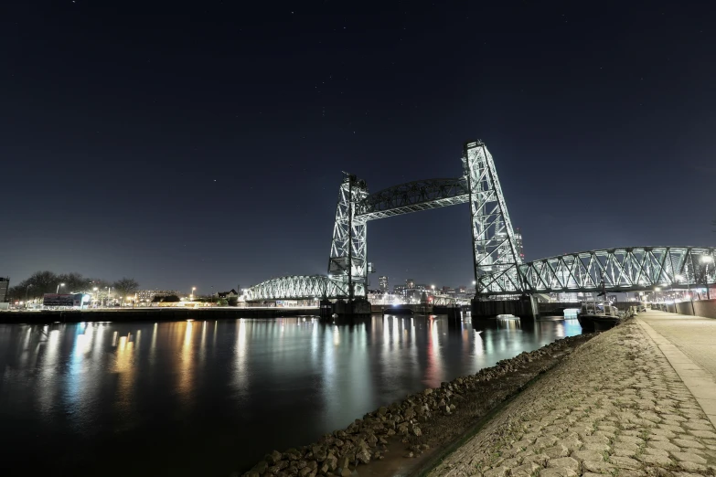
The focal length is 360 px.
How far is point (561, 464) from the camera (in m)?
3.291
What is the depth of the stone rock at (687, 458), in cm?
304.8
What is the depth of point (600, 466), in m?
3.120
